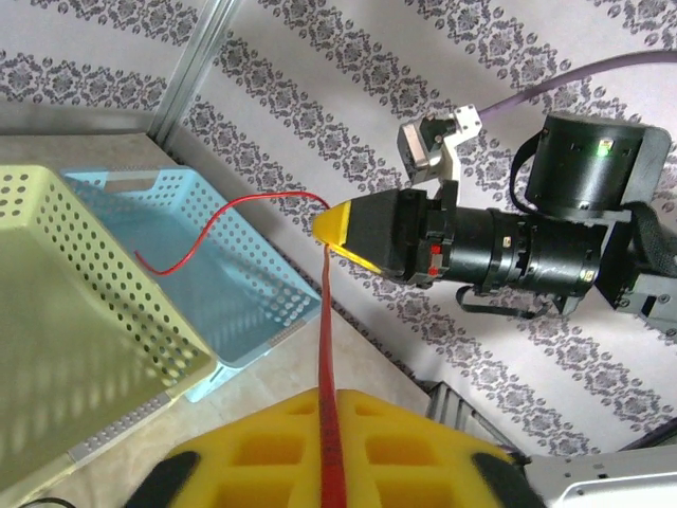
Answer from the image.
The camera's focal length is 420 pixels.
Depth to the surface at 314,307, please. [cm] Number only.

56.9

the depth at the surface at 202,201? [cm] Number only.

61.8

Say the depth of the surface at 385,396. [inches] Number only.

24.9

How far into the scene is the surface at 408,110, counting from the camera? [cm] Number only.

66.3

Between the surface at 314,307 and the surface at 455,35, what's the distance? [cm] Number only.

44.9

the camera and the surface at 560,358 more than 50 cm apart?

Yep.

